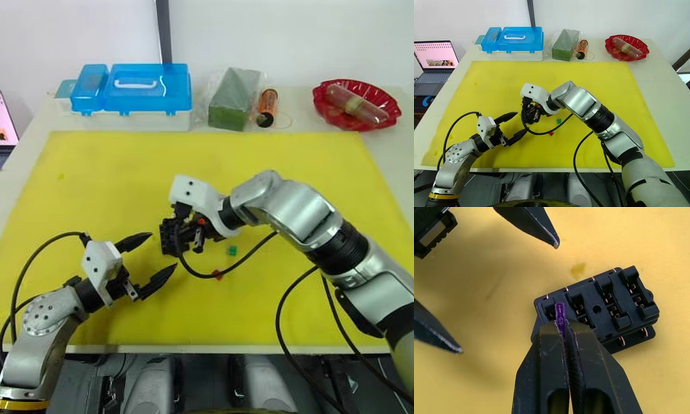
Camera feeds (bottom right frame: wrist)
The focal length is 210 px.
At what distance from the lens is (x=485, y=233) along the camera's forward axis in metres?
0.162

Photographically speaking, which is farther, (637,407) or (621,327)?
(621,327)

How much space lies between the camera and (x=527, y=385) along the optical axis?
0.203ft

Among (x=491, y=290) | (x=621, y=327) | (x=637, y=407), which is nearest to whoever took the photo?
(x=637, y=407)

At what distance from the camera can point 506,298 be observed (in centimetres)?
15.3

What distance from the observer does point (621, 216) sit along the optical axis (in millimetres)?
167

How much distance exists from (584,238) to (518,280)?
0.060 metres

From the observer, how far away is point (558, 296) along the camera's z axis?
0.137 m

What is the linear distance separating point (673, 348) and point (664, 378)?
20mm

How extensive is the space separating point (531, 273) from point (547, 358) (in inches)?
3.98

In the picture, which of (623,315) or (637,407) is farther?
(623,315)

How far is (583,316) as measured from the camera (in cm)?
13.4

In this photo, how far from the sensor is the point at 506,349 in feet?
0.470

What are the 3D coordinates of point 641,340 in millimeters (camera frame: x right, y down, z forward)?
(58, 19, 139)

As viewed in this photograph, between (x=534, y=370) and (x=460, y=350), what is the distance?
51 millimetres

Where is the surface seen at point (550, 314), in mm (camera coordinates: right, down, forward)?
(-1, 3, 135)

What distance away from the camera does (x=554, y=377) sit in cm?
6.1

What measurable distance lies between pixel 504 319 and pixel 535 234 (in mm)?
63

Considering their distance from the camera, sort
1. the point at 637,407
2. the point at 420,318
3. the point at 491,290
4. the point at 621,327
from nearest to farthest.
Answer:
1. the point at 637,407
2. the point at 420,318
3. the point at 621,327
4. the point at 491,290

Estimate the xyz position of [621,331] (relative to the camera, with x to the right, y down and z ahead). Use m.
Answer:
(0.041, 0.013, 0.127)

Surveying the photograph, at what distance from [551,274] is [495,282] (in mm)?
42

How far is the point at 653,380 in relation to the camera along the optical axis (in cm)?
13.5
